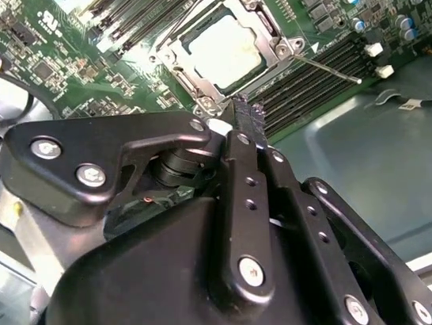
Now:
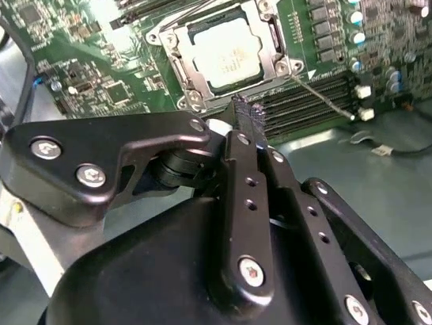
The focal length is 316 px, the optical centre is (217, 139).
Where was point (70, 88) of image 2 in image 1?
hidden
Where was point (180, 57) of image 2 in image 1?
[181, 69]
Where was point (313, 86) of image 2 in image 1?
[320, 59]
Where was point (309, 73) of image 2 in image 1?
[313, 47]
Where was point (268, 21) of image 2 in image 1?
[255, 10]
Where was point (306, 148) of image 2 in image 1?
[333, 122]
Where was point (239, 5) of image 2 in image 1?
[222, 4]
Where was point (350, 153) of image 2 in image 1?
[378, 115]
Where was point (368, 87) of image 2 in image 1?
[377, 44]
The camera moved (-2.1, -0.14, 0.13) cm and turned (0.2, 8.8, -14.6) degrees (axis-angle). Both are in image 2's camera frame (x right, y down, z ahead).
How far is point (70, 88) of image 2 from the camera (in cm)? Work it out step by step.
Same point in image 1: hidden, so can't triangulate
Estimated depth ~ 24.6 cm
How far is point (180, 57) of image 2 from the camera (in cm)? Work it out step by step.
Same point in image 1: (181, 69)
Lens distortion: small
With the camera's turn undone = (181, 69) rotated by (-0.2, -8.8, 14.6) degrees = (151, 55)
Disparity in x = 151 - 180 = -29 px
Pixels from centre = 151 - 217 = -66 px
Depth = (focal length * move right - pixels from centre * move ahead) / disparity = (316 * (-2.1) - (-66) * 0.13) / (-29) = (-663.6 - (-8.58)) / (-29) = -655.02 / (-29) = 22.6 cm
